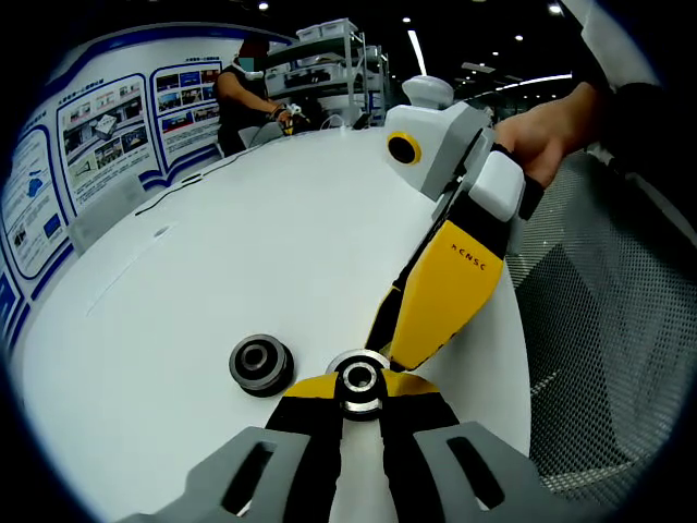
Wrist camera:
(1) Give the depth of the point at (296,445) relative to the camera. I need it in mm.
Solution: 51 mm
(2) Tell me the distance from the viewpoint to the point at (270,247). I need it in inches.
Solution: 10.5 in
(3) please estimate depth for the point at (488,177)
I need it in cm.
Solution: 8.7 cm
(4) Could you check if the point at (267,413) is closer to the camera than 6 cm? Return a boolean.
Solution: False
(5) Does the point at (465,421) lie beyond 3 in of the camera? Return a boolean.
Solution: True
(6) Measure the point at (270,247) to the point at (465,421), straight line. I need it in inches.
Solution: 10.3 in
